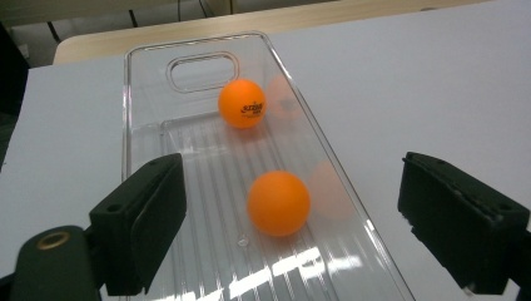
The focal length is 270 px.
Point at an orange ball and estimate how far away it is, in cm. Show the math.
Position in the image: (279, 196)
Endpoints: (278, 171), (278, 235)
Apparent size = 235 - 171 = 64 px
Physical size ≈ 3.8 cm
Depth = focal length × physical size / apparent size = 270 × 3.8 / 64 = 16.0 cm
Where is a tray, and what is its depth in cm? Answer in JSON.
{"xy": [227, 262], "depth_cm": 17.5}
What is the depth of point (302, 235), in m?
0.19
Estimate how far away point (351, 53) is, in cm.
31.6
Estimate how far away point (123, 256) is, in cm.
6.4
